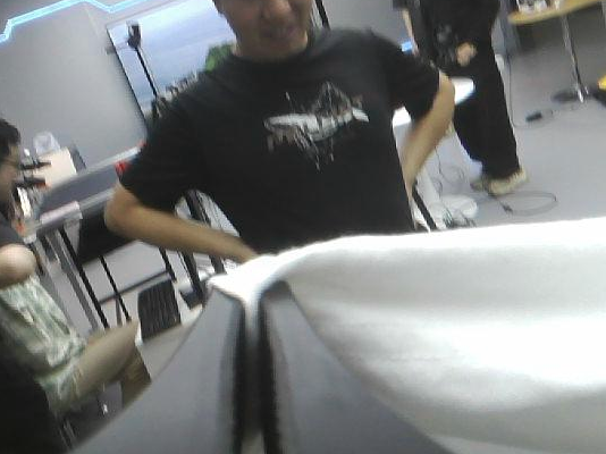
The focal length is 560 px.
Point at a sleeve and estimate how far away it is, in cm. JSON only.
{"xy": [167, 169], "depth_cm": 99.5}
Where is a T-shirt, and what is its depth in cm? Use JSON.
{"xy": [286, 141], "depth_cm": 93.8}
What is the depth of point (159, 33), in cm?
538.5
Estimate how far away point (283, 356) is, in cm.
8.6
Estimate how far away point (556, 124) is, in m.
4.06
